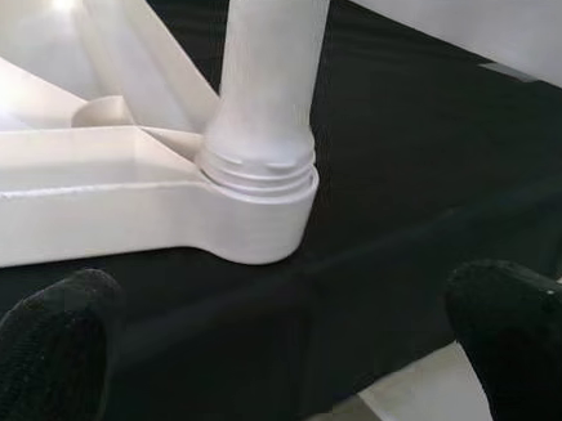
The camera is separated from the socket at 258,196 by 10 inches.
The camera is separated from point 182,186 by 9 inches.
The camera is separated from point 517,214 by 15 inches.
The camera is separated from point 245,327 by 10 inches.
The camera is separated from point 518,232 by 15 inches.
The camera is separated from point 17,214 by 8 inches.
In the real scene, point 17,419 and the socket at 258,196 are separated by 7 inches, point to point.
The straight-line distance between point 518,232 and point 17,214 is 13 inches.
